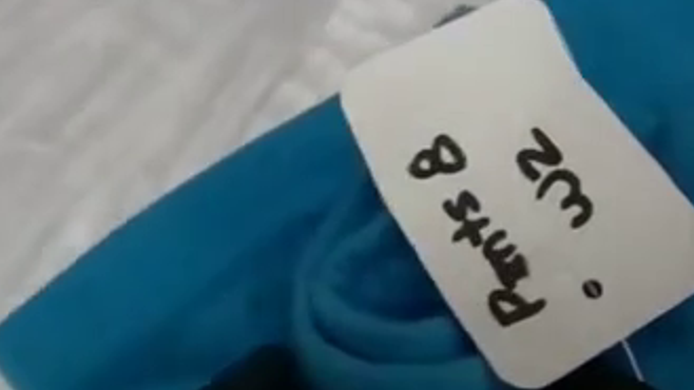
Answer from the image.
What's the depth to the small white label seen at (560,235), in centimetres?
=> I'd say 9.7 centimetres.
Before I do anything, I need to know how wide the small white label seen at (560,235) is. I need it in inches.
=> Probably around 1.4 inches.
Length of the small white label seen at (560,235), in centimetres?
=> It measures roughly 5.3 centimetres.
